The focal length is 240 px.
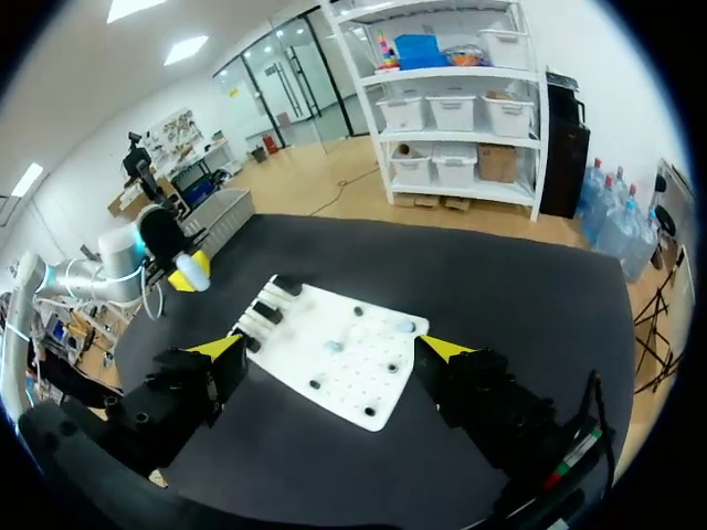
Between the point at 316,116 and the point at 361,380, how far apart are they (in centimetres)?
357.8

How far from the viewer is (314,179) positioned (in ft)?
8.501

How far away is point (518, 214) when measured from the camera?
1.272 metres

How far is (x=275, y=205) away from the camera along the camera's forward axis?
244.0cm

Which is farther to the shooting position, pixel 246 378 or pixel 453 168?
pixel 453 168

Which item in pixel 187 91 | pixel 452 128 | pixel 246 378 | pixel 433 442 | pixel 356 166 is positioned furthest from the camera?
pixel 187 91

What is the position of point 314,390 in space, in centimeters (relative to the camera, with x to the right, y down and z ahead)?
(-3.2, 17.1, 26.5)

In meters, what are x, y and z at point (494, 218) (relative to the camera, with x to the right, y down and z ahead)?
(1.065, -0.272, 1.337)

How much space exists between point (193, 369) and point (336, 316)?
0.932ft

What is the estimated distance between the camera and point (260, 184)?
3.087m

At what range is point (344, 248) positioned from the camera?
0.447 meters

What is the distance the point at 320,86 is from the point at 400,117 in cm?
246.0

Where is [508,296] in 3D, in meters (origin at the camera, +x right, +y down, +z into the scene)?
(0.242, 0.056, 0.267)

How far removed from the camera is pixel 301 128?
3.736m

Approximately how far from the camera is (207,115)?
3.421 metres

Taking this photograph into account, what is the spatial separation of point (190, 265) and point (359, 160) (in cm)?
265.2

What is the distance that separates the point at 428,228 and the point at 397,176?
1.539m

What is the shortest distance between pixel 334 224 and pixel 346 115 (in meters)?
3.423

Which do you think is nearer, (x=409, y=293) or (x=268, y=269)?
(x=409, y=293)

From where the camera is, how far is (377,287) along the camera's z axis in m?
0.360

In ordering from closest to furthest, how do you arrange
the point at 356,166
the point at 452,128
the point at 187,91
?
1. the point at 452,128
2. the point at 356,166
3. the point at 187,91

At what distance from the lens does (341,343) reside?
303 millimetres

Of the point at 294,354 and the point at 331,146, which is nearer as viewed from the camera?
the point at 294,354
